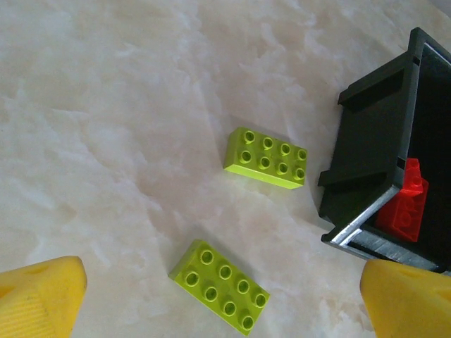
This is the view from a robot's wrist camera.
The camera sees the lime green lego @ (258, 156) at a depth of 0.21 m.
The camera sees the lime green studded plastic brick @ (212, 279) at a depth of 0.18 m.
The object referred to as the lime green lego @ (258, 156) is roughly 0.06 m long.
